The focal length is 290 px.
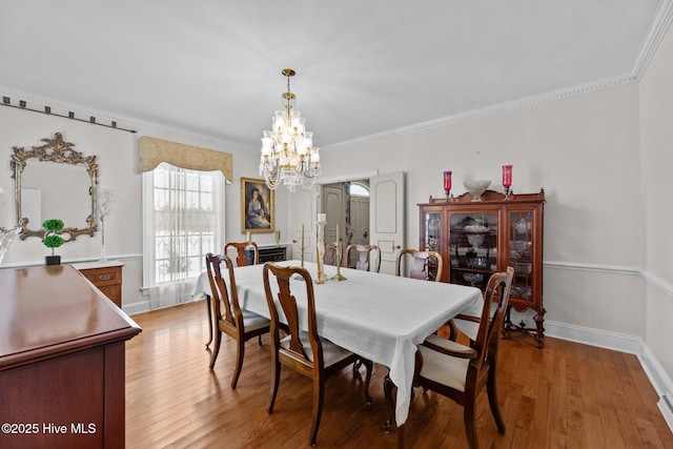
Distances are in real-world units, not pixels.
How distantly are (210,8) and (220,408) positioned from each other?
104 inches

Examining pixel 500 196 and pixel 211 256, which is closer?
pixel 211 256

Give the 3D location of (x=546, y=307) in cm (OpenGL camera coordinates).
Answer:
(228, -90, -319)

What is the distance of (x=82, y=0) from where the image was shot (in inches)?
71.1

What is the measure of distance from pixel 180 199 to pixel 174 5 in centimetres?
300

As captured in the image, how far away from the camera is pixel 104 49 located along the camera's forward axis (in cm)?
230

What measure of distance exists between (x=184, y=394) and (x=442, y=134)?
12.9 ft

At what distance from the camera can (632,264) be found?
9.08 feet

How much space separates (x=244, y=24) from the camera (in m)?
2.04

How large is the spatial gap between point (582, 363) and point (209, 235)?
4842 mm

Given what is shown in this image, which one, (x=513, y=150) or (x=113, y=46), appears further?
(x=513, y=150)

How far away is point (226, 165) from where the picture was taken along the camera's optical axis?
475cm

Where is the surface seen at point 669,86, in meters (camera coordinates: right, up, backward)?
(2.30, 0.95, -2.03)

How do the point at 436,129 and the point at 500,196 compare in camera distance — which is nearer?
the point at 500,196

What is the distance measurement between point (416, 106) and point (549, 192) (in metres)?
1.73

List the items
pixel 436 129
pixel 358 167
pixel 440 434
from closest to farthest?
pixel 440 434, pixel 436 129, pixel 358 167

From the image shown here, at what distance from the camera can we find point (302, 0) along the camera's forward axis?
5.98 feet

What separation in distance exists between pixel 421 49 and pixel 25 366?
109 inches

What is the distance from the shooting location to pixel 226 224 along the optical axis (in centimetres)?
486

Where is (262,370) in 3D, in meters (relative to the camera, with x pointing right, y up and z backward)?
(-0.63, -1.24, -2.49)

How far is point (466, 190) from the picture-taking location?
12.0 ft

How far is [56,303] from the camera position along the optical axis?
1.24 metres

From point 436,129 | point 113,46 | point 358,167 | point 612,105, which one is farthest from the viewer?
point 358,167
